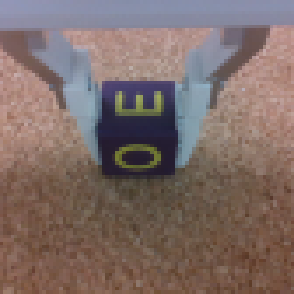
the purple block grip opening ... 3.3 centimetres
